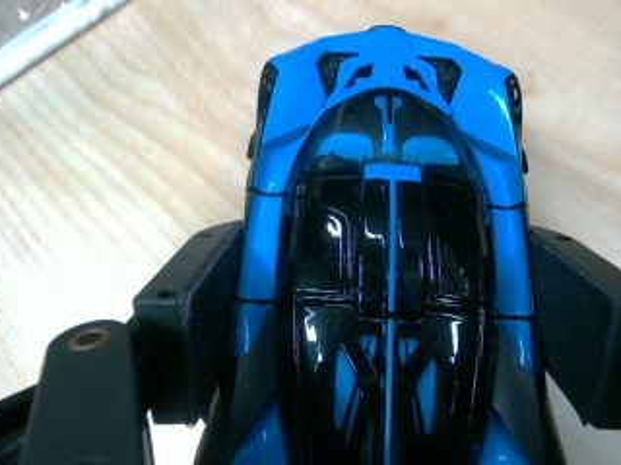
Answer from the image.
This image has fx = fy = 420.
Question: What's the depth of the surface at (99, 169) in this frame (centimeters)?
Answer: Approx. 15.7 centimeters.

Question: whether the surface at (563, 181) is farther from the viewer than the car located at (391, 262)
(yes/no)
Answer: Yes.

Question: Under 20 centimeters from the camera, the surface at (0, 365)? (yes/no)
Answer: Yes.

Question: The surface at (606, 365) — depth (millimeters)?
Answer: Approx. 62 millimeters.

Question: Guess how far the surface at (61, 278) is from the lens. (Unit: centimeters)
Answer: Approx. 14.4 centimeters.

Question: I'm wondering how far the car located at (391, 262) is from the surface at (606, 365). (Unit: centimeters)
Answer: Approx. 3.6 centimeters.

